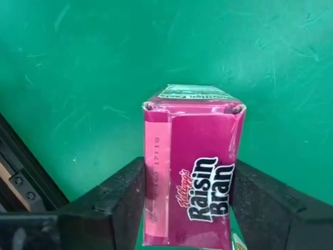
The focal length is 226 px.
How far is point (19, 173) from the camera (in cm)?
23.1
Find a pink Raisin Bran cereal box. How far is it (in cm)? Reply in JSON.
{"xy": [191, 166], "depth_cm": 9.6}
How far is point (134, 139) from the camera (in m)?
0.232
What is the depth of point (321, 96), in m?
0.202
